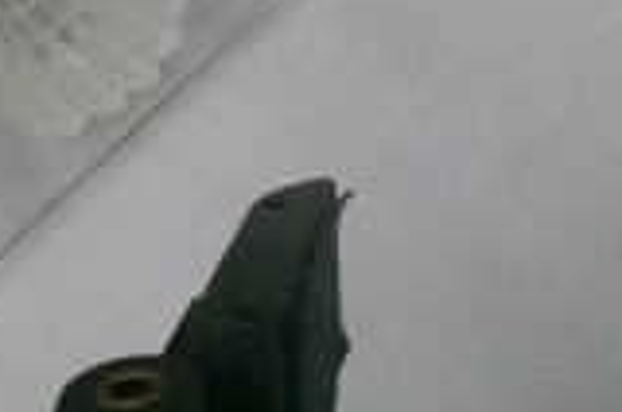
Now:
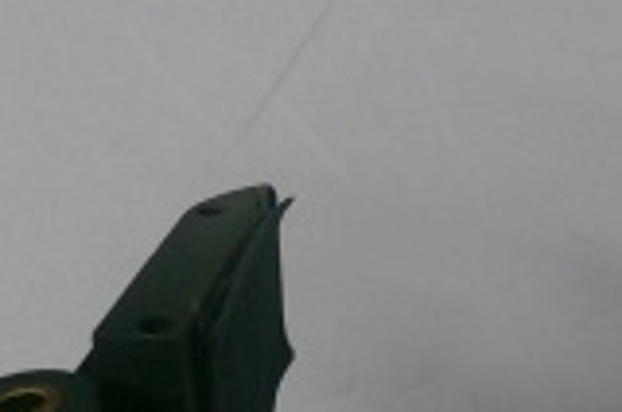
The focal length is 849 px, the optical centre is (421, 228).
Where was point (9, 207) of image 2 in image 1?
out of view
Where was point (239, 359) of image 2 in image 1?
on the gripper
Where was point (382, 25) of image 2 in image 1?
out of view
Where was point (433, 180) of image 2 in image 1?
out of view
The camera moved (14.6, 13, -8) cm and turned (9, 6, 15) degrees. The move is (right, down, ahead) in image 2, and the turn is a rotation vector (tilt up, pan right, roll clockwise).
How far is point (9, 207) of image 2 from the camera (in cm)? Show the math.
Match in image 1: out of view, so can't triangulate
Estimated depth ≈ 19.3 cm
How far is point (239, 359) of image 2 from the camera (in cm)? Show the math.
Match in image 1: it moves with the camera, so can't triangulate
Estimated depth ≈ 8.3 cm
